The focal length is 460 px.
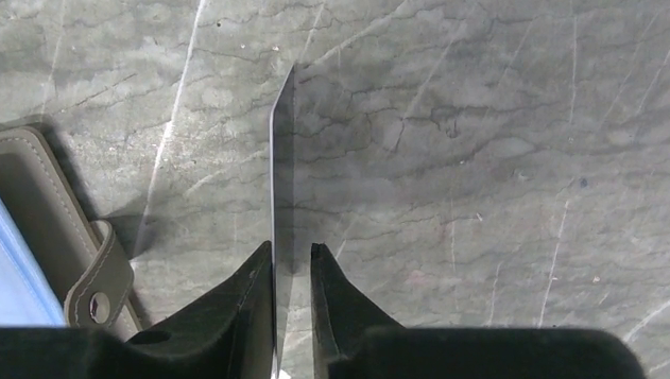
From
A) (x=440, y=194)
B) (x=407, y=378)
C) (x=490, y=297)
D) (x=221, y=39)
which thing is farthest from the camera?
(x=490, y=297)

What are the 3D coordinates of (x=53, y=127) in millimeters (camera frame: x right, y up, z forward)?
(-97, 21, 154)

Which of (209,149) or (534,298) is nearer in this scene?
(209,149)

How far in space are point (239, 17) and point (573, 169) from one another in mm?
130

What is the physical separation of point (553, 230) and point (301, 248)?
0.10m

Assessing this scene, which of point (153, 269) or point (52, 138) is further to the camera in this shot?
point (153, 269)

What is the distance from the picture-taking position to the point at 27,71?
0.14m

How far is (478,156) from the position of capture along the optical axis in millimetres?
169

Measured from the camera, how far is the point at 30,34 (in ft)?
0.46

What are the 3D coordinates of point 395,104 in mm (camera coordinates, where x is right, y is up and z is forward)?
(20, 29, 158)

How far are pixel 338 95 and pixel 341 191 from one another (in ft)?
0.12

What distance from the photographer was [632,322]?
21.0 centimetres

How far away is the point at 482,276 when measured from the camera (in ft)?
0.64

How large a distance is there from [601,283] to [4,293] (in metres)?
0.24

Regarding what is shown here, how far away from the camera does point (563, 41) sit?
152mm

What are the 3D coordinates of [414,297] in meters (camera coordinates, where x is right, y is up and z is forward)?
(0.033, -0.046, 0.197)

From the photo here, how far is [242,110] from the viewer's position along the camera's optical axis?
15.5 cm

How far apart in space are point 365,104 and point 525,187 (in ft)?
0.23

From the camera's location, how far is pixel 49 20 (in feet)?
0.45

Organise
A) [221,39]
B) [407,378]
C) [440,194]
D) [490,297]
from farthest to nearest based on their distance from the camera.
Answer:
1. [490,297]
2. [440,194]
3. [221,39]
4. [407,378]

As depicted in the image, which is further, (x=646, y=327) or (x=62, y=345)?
(x=646, y=327)

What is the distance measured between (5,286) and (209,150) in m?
0.09

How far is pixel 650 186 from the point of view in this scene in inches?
7.03
